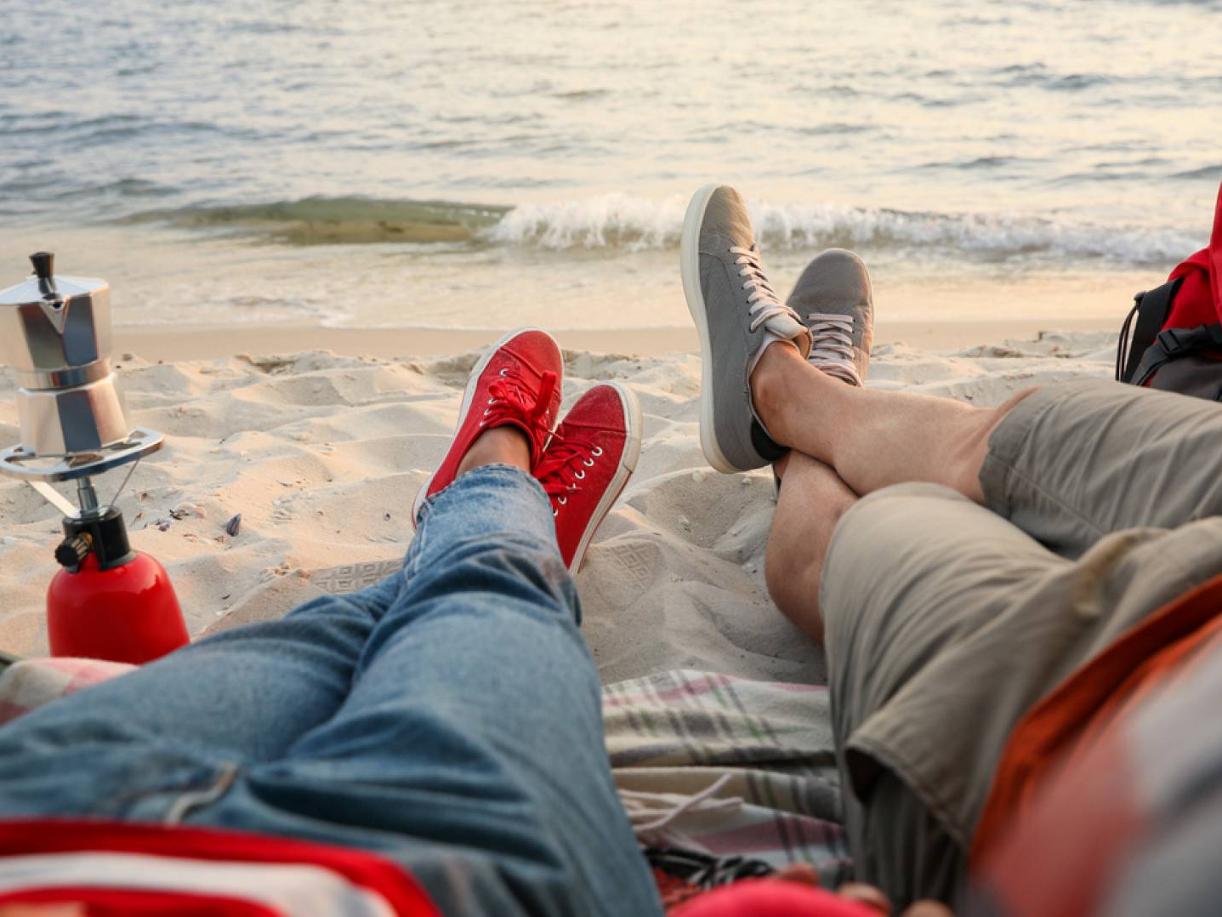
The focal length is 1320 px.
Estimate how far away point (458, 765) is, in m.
0.600
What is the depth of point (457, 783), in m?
0.588
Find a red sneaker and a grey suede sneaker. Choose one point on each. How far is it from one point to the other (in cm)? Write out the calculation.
Red sneaker: at (505, 401), depth ≈ 123.7 cm
Grey suede sneaker: at (732, 327), depth ≈ 143.0 cm
Offset across the image ≈ 23.2 cm
Depth offset = 143.0 - 123.7 = 19.3 cm
Distance = √(offset across the image² + depth offset²) = √(23.2² + 19.3²) = 30.2 cm
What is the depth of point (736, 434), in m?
1.342
